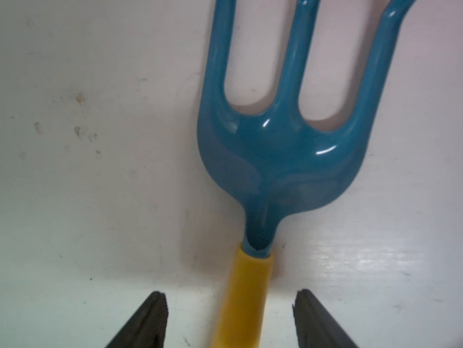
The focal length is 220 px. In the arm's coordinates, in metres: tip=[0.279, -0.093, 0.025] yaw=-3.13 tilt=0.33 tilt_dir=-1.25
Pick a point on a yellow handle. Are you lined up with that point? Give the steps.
Yellow handle: at (234, 346)
Spot straight below the gripper: (232, 300)
Offset right in the picture ≈ 0.002 m
Offset up in the picture ≈ -0.016 m
Picture right, in the arm's axes = (cos(yaw), sin(yaw)) = (cos(-3.13), sin(-3.13)) = (-1.000, -0.012)
Picture up, in the arm's axes = (-sin(yaw), cos(yaw)) = (0.012, -1.000)
Move = offset right × picture right + offset up × picture up = 0.002 × (-1.000, -0.012) + (-0.016) × (0.012, -1.000) = (-0.002, 0.016) m
Target = tip + move = (0.279, -0.093) + (-0.002, 0.016) = (0.277, -0.077) m
Length of the move = √((-0.002)² + 0.016²) = 0.016 m
Lined up (within 0.02 m)? 0.016 < 0.02, so yes
